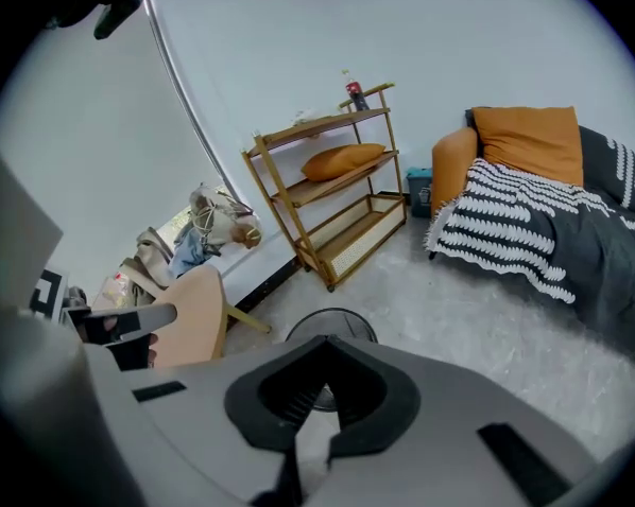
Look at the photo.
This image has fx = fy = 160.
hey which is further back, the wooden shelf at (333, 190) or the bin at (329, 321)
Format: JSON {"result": "wooden shelf"}
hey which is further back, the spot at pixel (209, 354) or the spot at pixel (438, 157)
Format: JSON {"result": "spot at pixel (438, 157)"}
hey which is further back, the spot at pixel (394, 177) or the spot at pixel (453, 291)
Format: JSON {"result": "spot at pixel (394, 177)"}
